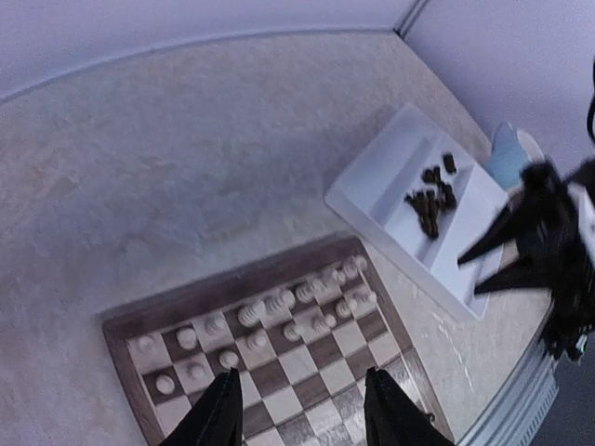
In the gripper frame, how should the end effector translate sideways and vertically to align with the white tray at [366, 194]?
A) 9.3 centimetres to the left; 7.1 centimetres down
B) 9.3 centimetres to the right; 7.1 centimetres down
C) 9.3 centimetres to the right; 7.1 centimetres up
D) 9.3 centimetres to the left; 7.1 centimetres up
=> B
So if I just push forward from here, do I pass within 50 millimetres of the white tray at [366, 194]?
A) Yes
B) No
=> B
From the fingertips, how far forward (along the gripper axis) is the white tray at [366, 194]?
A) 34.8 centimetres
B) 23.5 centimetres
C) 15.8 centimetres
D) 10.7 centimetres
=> A
